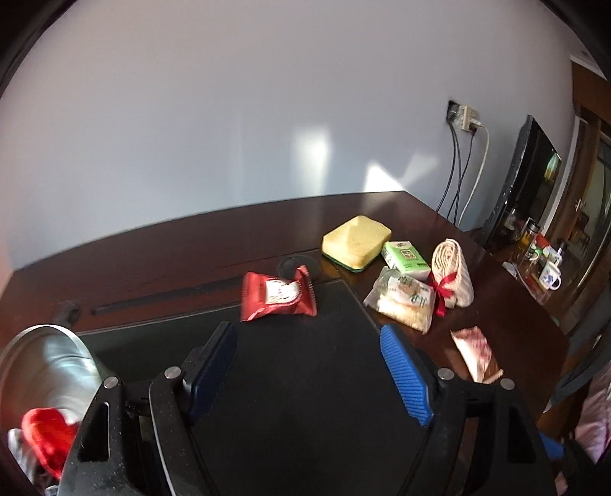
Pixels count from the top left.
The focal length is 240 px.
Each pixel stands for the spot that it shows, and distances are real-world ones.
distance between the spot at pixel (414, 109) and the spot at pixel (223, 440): 70.3 centimetres.
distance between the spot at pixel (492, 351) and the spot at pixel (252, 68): 56.9 centimetres.
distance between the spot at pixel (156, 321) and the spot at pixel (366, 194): 51.4 centimetres.
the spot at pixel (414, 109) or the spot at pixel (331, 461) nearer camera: The spot at pixel (331, 461).
